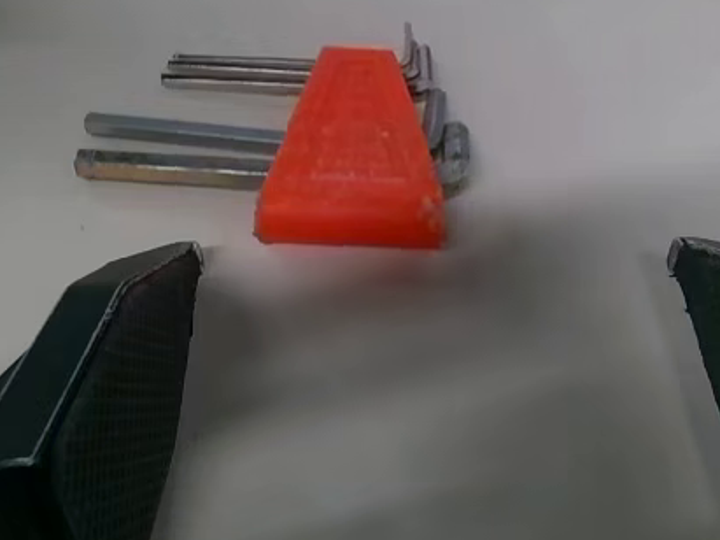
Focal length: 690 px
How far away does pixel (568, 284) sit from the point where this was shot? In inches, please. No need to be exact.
4
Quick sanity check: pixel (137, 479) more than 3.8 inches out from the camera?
No
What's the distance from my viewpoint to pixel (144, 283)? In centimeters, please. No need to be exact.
8
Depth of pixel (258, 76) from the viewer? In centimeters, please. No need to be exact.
13
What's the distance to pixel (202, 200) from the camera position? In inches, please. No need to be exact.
4
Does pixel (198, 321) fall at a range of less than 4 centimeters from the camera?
No
